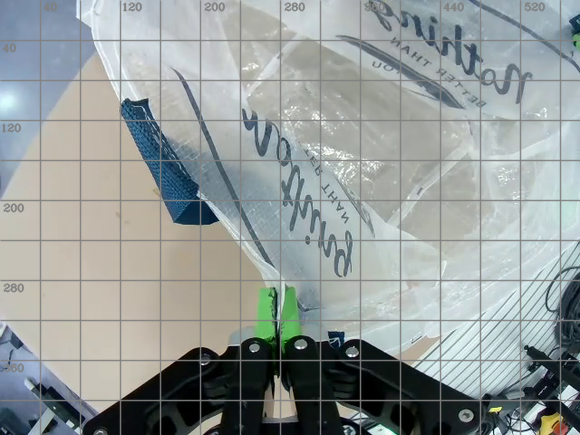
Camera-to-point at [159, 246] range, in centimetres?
I'd estimate 37.3 cm.
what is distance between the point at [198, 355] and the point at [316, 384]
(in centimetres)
The distance is about 4.1 cm.
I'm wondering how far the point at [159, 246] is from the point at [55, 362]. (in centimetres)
Approximately 29.5 cm.
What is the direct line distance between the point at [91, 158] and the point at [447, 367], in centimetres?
Roughly 49.4 cm in a straight line.
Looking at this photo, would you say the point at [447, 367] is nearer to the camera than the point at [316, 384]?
no
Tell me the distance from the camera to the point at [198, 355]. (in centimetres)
Somewhere near 10.1 cm.
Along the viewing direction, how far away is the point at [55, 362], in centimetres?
Maybe 39.7 cm.
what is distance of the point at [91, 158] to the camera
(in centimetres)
It's 34.3 cm away.
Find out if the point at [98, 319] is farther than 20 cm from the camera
yes
